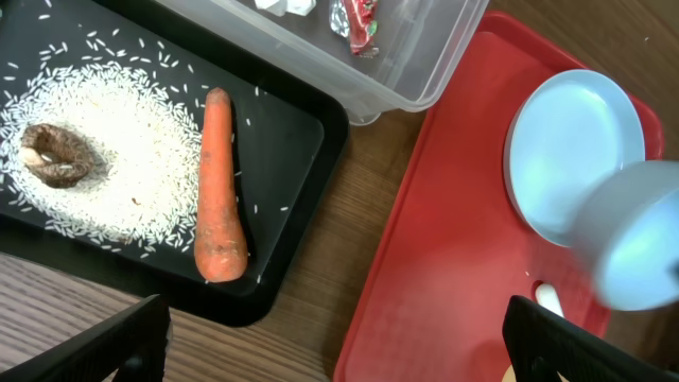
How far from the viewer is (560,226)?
0.375 meters

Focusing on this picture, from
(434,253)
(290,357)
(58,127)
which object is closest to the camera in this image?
(58,127)

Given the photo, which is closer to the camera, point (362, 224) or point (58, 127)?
point (58, 127)

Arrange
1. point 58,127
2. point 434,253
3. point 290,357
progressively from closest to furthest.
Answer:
1. point 58,127
2. point 290,357
3. point 434,253

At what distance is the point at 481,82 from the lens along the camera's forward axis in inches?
13.45

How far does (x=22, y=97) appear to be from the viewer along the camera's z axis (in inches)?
9.40

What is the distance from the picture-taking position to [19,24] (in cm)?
23.8

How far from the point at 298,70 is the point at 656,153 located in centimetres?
43.3

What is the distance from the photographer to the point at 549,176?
1.209 ft

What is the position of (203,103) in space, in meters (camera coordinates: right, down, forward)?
(-0.108, -0.070, 0.271)

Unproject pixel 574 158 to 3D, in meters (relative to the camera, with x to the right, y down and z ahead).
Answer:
(0.259, -0.037, 0.378)

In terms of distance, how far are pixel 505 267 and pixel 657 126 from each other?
0.252 m

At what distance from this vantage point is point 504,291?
1.191ft

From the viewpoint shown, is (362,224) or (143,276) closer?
(143,276)

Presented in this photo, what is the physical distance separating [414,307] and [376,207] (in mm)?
106

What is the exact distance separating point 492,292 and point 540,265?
0.217 ft

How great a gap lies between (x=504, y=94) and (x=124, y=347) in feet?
1.227

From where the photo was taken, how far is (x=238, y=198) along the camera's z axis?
28.2 centimetres

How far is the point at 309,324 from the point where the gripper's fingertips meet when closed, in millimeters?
230

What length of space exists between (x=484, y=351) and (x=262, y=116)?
32.4 centimetres

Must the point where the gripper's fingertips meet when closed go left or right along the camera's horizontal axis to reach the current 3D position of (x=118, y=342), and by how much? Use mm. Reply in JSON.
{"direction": "left", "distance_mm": 47}

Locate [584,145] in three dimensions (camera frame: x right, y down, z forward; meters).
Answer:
(0.272, -0.051, 0.380)

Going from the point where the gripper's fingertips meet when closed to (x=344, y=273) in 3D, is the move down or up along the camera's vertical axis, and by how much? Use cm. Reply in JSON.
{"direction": "down", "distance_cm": 4.1}

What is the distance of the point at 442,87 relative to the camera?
0.715ft

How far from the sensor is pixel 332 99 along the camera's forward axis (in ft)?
0.861

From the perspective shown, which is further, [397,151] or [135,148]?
[397,151]

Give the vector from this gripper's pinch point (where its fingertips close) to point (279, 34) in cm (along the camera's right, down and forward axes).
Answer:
(-3.3, -12.2, 9.7)
